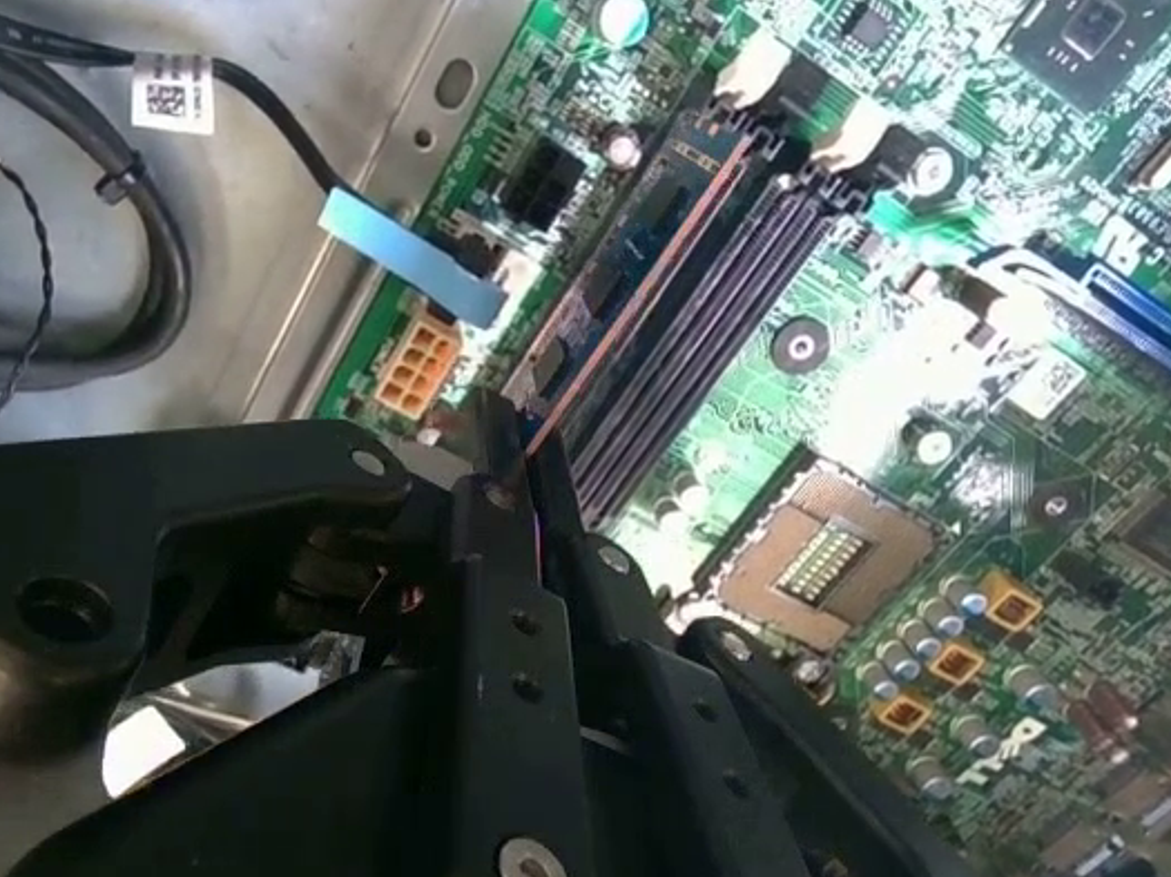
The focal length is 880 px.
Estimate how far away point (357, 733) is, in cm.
7.8
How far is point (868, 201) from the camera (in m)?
0.15
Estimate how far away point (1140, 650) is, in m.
0.22
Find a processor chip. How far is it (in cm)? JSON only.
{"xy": [833, 550], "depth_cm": 20.2}
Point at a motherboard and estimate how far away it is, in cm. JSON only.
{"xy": [821, 215], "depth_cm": 16.2}
